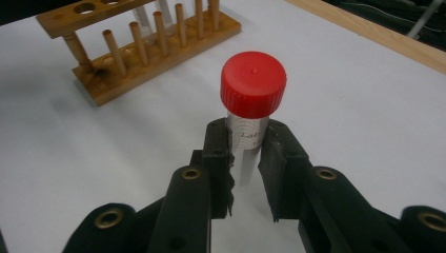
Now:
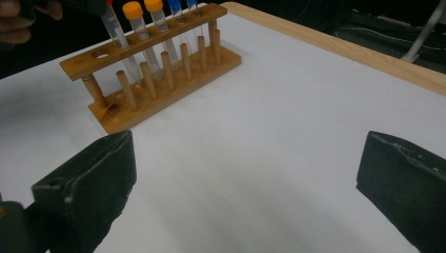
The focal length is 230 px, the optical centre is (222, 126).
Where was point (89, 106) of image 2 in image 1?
[74, 71]
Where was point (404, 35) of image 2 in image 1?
[407, 14]
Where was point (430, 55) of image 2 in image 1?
[430, 37]
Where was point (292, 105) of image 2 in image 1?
[293, 79]
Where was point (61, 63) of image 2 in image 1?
[38, 17]
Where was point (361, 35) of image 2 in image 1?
[363, 12]
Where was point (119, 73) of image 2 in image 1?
[106, 32]
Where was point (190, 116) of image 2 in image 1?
[185, 86]
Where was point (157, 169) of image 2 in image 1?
[147, 140]
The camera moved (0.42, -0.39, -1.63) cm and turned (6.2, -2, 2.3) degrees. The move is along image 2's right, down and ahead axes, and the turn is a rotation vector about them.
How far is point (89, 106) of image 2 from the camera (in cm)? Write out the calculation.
Match in image 1: (74, 71)
Lens distortion: small
Without the rotation = (74, 71) rotated by (-6.2, 2, -2.3) degrees = (86, 103)
Disparity in x = 86 − 89 = -3 px, too small to triangulate
Depth ≈ 31.4 cm
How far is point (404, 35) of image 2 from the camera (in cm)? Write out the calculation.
Match in image 1: (407, 14)
Lens distortion: small
Without the rotation = (407, 14) rotated by (-6.2, 2, -2.3) degrees = (407, 34)
Disparity in x = 407 − 404 = 3 px, too small to triangulate
Depth ≈ 164.5 cm
